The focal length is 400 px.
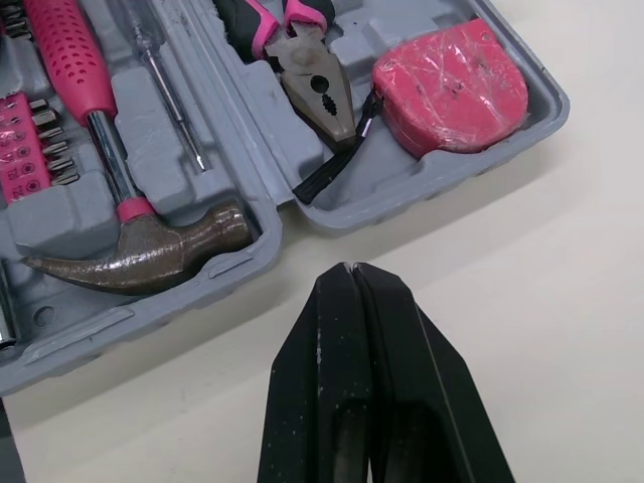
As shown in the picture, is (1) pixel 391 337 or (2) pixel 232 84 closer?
(1) pixel 391 337

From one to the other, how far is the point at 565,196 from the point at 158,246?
163 mm

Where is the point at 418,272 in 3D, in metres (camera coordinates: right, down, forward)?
(0.037, 0.011, 0.153)

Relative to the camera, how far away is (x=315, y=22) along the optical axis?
167mm

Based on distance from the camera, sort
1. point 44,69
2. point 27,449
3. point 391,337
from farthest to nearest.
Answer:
point 44,69 → point 27,449 → point 391,337

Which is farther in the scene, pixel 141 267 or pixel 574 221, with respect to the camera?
pixel 574 221

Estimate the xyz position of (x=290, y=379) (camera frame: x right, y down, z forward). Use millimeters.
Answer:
(-5, 22, 63)

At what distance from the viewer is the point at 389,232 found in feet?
0.52

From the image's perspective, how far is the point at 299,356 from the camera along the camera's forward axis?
66 mm

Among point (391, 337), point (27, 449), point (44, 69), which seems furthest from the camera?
point (44, 69)

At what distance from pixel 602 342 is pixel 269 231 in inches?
5.22

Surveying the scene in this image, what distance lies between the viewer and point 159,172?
0.14 meters

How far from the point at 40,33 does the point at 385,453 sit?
7.96 inches

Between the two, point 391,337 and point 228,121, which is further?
point 228,121

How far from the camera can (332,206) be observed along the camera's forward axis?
0.15m

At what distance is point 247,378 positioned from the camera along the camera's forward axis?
5.48 inches

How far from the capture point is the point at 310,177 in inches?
5.52

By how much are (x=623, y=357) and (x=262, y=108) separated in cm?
16.7

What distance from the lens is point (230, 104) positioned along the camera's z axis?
0.493 feet

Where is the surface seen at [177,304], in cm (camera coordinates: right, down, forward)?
(-4.6, 1.9, 12.4)

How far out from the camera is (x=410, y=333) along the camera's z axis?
6.7 centimetres

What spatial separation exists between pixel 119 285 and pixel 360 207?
0.08 m

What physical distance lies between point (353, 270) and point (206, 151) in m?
0.09
